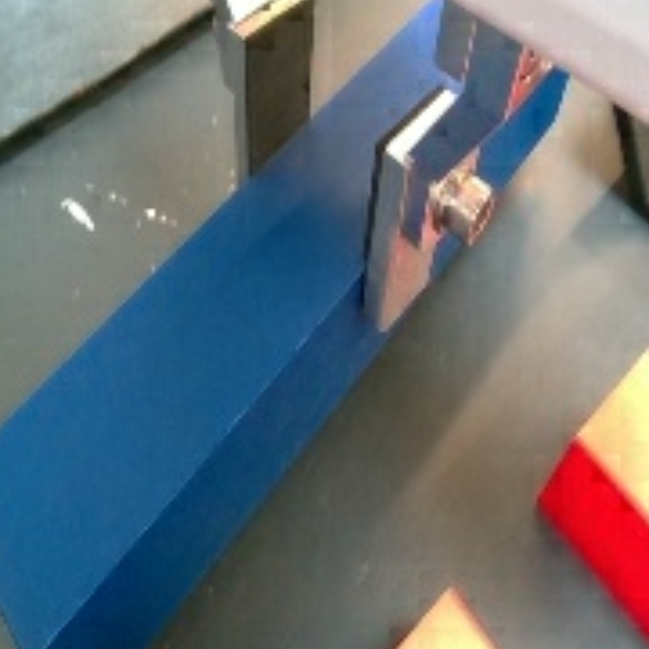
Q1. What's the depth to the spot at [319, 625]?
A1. 14.5cm

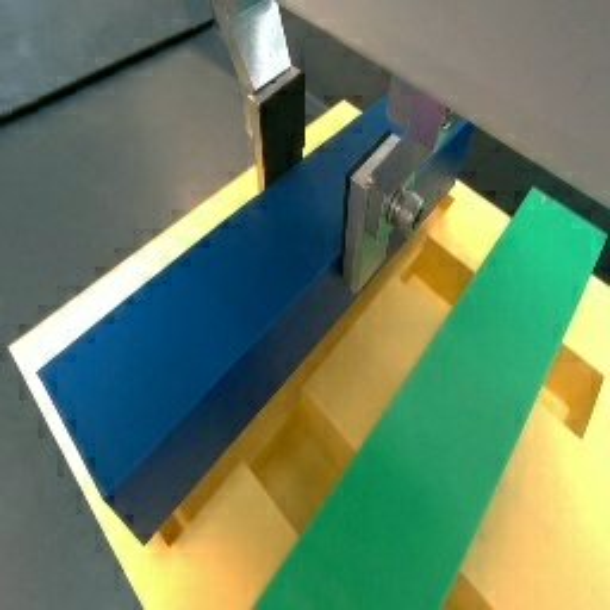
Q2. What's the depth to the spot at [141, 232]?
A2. 26.7cm

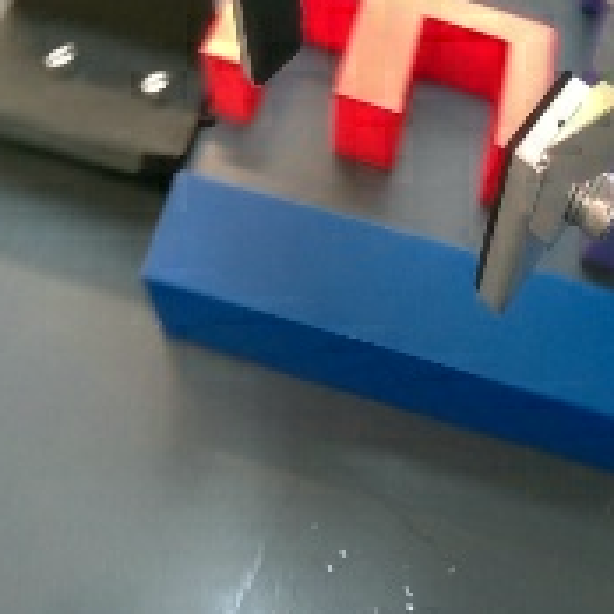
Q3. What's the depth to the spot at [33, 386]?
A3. 22.4cm

